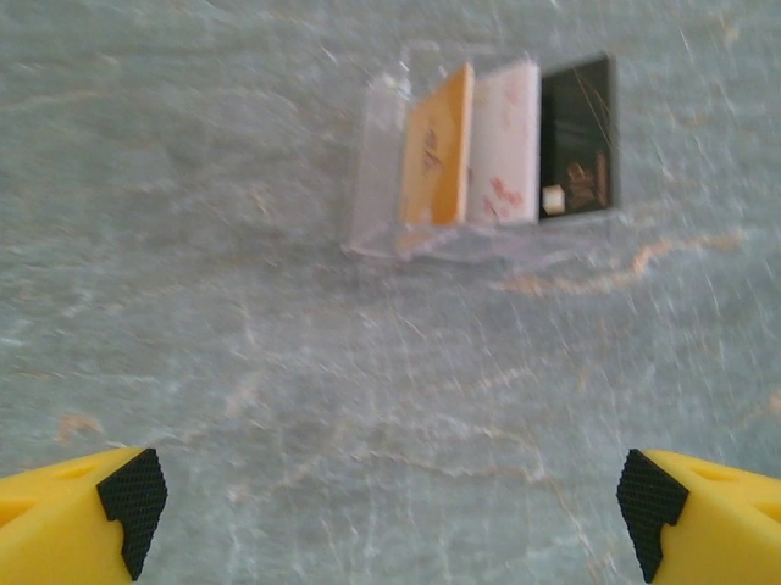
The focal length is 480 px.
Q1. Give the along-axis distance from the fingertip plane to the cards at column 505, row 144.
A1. approximately 17.1 centimetres

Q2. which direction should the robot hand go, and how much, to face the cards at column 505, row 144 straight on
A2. 5.5 centimetres to the right, 3.6 centimetres up

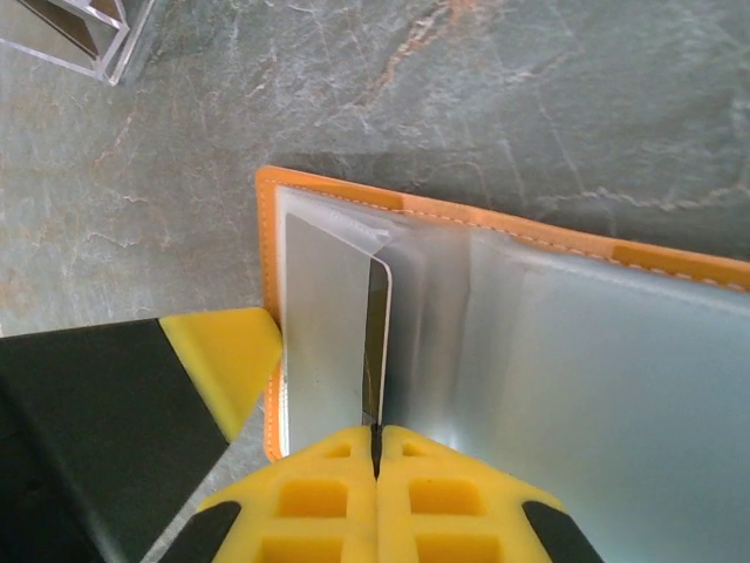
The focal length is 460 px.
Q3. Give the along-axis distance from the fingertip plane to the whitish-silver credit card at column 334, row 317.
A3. approximately 3.0 centimetres

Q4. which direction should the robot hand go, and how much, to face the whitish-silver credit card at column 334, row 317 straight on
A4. 1.2 centimetres to the left, 1.4 centimetres up

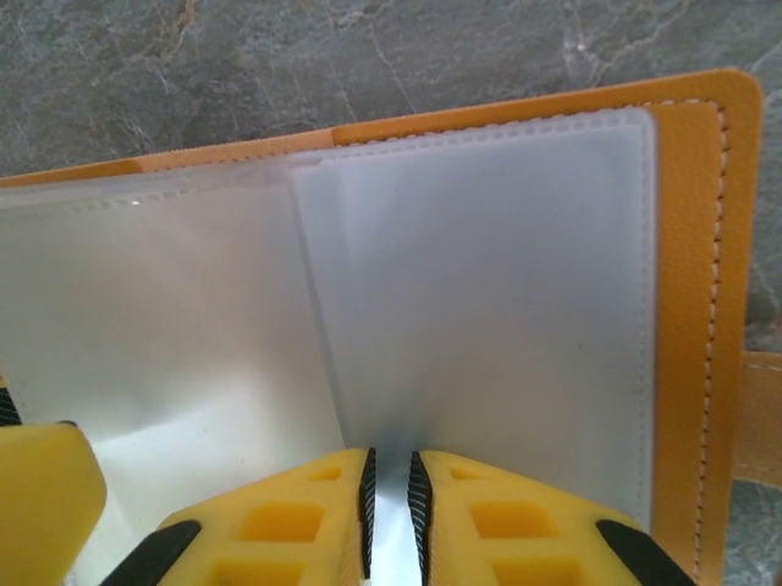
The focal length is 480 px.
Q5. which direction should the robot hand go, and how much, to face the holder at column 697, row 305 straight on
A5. 4.4 centimetres to the right, 4.0 centimetres up

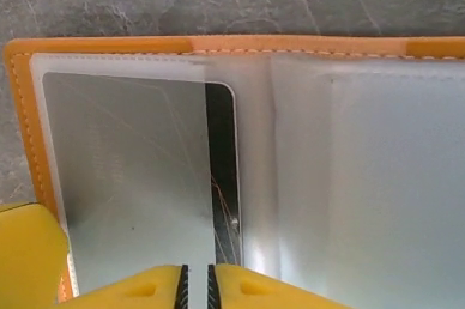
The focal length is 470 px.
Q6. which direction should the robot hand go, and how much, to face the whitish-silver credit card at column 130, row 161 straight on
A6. 1.6 centimetres to the left, 1.2 centimetres up

